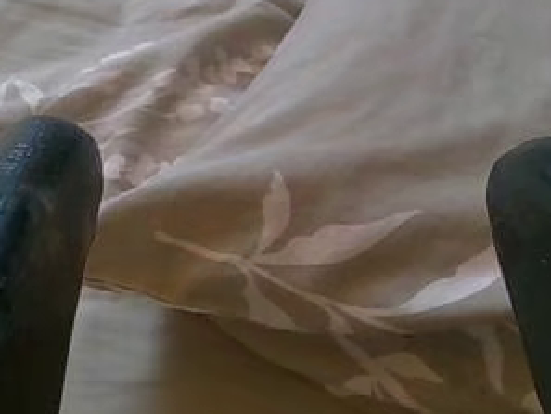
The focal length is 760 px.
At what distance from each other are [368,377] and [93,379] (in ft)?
0.359

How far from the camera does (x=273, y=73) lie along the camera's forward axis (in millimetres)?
306

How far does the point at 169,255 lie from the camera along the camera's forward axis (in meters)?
0.257

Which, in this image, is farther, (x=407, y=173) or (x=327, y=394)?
(x=327, y=394)

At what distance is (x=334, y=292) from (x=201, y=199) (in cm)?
5.4

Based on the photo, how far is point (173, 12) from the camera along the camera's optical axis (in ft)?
1.434

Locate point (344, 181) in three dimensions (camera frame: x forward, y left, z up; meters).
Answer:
(0.254, -0.023, 0.009)

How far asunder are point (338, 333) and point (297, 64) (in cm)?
11.0

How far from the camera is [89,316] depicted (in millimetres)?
317

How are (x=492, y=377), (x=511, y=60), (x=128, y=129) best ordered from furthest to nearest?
(x=128, y=129), (x=511, y=60), (x=492, y=377)

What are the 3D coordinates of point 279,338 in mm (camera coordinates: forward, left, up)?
(286, -1, -49)

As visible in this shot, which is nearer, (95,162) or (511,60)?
(95,162)

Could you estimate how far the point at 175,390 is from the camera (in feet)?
0.996

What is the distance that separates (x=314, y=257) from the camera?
24.8 centimetres

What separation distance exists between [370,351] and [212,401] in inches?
2.93

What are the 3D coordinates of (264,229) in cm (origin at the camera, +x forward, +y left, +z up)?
(25.0, 0.4, -0.7)

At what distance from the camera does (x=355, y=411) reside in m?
0.306

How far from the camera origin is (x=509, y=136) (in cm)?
27.2

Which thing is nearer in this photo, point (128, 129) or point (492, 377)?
point (492, 377)

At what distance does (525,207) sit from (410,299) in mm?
157

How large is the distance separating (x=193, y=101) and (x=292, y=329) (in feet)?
0.562

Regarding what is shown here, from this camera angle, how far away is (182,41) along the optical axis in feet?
1.364

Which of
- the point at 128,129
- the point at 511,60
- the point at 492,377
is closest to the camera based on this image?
the point at 492,377
